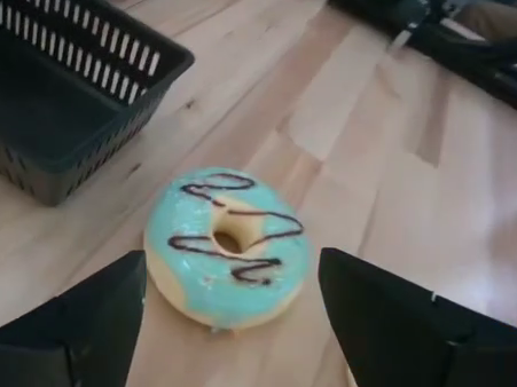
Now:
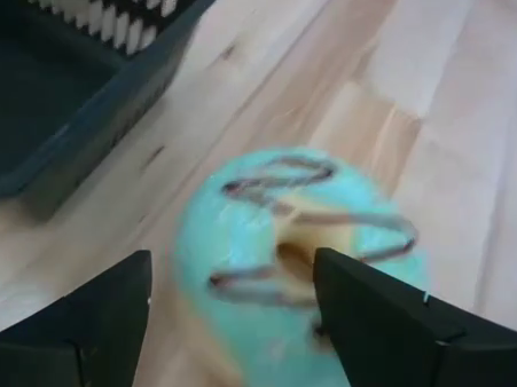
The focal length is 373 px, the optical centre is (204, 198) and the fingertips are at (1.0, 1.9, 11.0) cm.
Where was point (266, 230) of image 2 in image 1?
[208, 214]
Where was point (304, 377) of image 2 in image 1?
[225, 300]
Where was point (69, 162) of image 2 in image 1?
[83, 164]
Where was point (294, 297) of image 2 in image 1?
[221, 254]
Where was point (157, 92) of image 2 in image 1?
[137, 127]
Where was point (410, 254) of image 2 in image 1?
[301, 236]
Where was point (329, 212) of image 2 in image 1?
[248, 208]
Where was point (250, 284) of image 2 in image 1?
[194, 244]
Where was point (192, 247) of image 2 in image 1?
[159, 222]
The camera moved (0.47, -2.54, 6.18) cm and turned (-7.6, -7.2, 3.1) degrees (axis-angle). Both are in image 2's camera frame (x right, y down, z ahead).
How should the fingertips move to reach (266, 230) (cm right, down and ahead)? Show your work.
Same point in image 1: (208, 214)
Lens distortion: small
Without the rotation = (208, 214) rotated by (7.6, 7.2, -3.1) degrees = (255, 163)
Parallax in y = 163 - 230 = -67 px
Pixels from centre = 163 - 198 = -35 px
Depth = (focal length * move down - pixels from centre * move ahead) / parallax = (373 * (-2.54) - (-35) * 6.18) / (-67) = (-947.42 - (-216.3)) / (-67) = -731.12 / (-67) = 10.9 cm
Right of the camera = (x - centre x) * depth / focal length = (266 - 204) * 10.9 / 373 = 1.8 cm
Down from the camera = (y - centre y) * depth / focal length = (230 - 198) * 10.9 / 373 = 0.9 cm
Offset = (right, down, depth) - fingertips = (1.8, 0.9, 10.9) - (1.0, 1.9, 11.0) = (0.8, -1.0, -0.1) cm
Between the fingers? yes
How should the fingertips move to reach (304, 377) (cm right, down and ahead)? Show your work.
Same point in image 1: (225, 300)
Lens distortion: small
Without the rotation = (225, 300) rotated by (7.6, 7.2, -3.1) degrees = (276, 247)
Parallax in y = 247 - 377 = -130 px
Pixels from centre = 247 - 198 = 49 px
Depth = (focal length * move down - pixels from centre * move ahead) / parallax = (373 * (-2.54) - 49 * 6.18) / (-130) = (-947.42 - 302.82) / (-130) = -1250.24 / (-130) = 9.6 cm
Right of the camera = (x - centre x) * depth / focal length = (304 - 204) * 9.6 / 373 = 2.6 cm
Down from the camera = (y - centre y) * depth / focal length = (377 - 198) * 9.6 / 373 = 4.6 cm
Offset = (right, down, depth) - fingertips = (2.6, 4.6, 9.6) - (1.0, 1.9, 11.0) = (1.6, 2.7, -1.4) cm
Between the fingers? no
